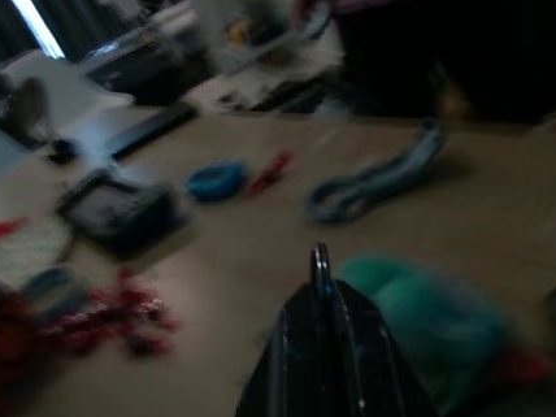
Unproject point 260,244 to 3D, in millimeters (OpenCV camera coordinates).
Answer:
(-17, 35, 492)

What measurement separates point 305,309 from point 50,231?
0.68 m

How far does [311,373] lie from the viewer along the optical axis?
73 millimetres

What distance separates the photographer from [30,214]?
77.7 centimetres

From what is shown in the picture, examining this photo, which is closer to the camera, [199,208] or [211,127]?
[199,208]

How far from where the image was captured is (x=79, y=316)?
48.2 centimetres

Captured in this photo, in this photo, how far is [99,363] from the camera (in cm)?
41.9

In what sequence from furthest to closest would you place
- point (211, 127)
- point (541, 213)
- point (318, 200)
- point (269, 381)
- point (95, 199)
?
point (211, 127)
point (95, 199)
point (318, 200)
point (541, 213)
point (269, 381)

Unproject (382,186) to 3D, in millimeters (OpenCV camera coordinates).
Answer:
(98, -20, 488)

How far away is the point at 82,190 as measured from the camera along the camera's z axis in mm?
678

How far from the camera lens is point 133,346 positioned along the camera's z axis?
0.42 m

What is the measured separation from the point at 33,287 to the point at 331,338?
540mm

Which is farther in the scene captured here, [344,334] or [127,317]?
[127,317]

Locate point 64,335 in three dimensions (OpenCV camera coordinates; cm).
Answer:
(-19.5, 11.7, 46.7)

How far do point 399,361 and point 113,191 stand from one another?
24.28 inches

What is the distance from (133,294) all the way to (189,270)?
57 mm

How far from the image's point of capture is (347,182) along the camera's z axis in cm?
51.5

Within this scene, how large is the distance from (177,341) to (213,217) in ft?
0.60

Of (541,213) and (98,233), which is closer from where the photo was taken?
(541,213)

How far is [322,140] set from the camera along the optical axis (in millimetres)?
646

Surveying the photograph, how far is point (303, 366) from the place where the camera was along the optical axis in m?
0.07

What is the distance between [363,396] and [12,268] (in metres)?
0.66

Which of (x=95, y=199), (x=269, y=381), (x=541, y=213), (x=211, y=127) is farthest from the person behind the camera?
(x=211, y=127)
